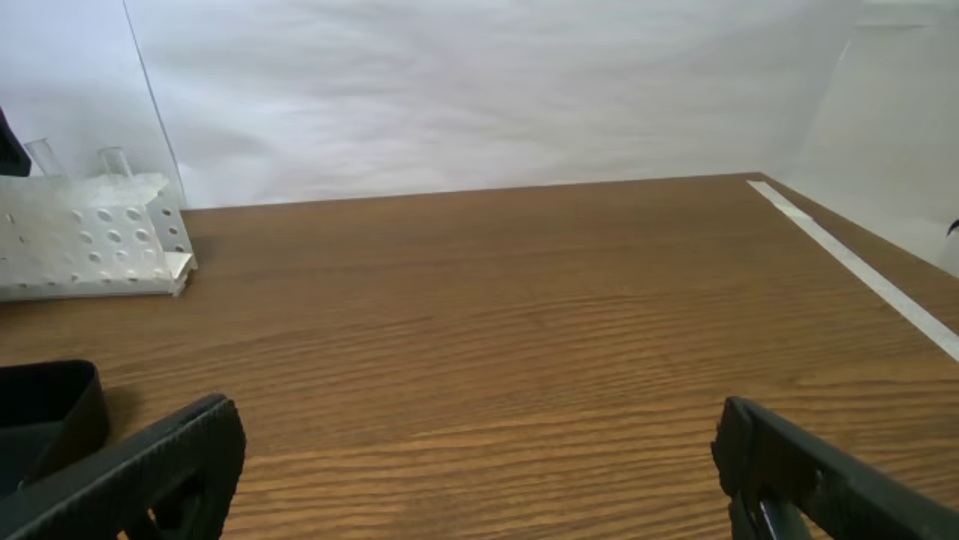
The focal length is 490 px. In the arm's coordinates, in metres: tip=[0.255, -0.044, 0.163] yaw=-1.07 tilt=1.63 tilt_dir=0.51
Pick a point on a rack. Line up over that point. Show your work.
Rack: at (90, 237)
Going straight down, the gripper lands: below the picture
Gap right in the picture ≈ -0.338 m
Gap up in the picture ≈ 0.265 m
Picture right, in the arm's axes = (cos(yaw), sin(yaw)) = (cos(-1.07), sin(-1.07)) = (0.480, -0.877)
Picture up, in the arm's axes = (-sin(yaw), cos(yaw)) = (0.877, 0.480)
Move = gap right * picture right + gap up * picture up = -0.338 * (0.480, -0.877) + 0.265 * (0.877, 0.480) = (0.070, 0.424) m
Goal = tip + move = (0.255, -0.044) + (0.070, 0.424) = (0.325, 0.380) m
Length of the move = sqrt(0.070^2 + 0.424^2) = 0.430 m
Lined up before the move (within 0.02 m)? 0.430 >= 0.02, so no
